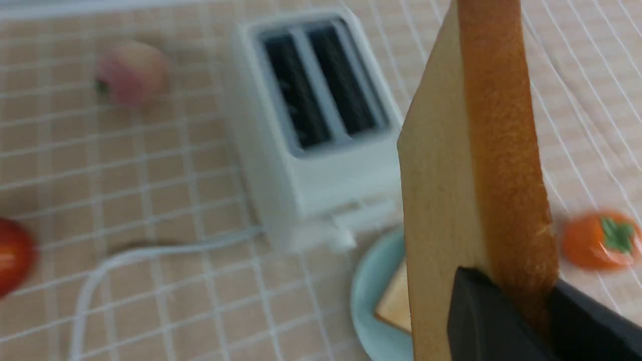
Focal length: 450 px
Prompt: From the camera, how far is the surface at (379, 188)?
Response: 0.375m

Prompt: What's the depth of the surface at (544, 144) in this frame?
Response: 0.655m

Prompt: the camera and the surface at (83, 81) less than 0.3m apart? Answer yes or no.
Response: no

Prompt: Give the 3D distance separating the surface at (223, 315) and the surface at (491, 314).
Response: 0.406m

